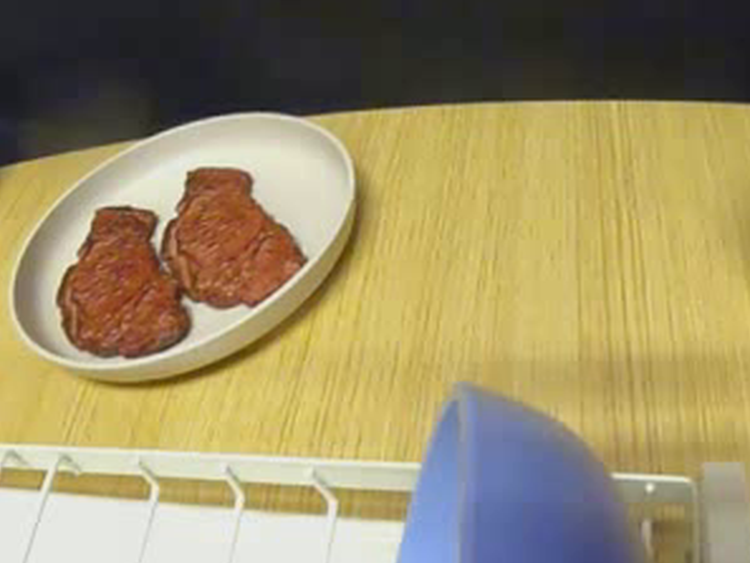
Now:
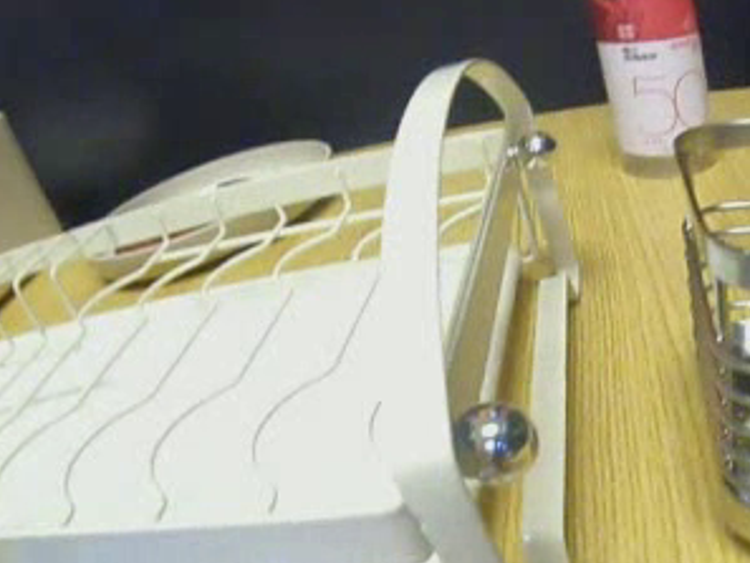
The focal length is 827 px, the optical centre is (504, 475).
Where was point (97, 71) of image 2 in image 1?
out of view
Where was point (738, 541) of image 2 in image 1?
out of view
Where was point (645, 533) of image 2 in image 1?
out of view
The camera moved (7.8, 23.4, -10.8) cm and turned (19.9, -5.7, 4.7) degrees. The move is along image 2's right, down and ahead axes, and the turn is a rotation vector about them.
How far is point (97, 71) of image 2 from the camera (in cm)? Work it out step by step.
In image 1: out of view, so can't triangulate
Depth ≈ 64.4 cm
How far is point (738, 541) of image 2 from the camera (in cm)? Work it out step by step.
In image 1: out of view, so can't triangulate
Depth ≈ 20.8 cm
